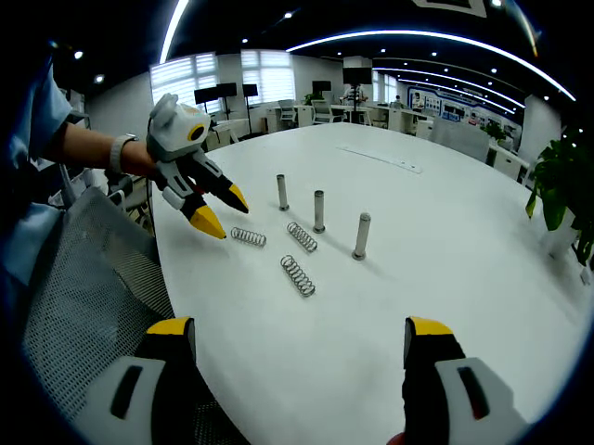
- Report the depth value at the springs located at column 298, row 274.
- Roughly 21.6 centimetres.
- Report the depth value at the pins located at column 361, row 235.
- Roughly 21.0 centimetres.
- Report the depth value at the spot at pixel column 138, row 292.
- Roughly 19.7 centimetres.
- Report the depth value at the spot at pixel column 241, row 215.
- Roughly 32.1 centimetres.
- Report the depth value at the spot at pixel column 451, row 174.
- Roughly 44.9 centimetres.
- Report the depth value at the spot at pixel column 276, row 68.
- Roughly 382.9 centimetres.
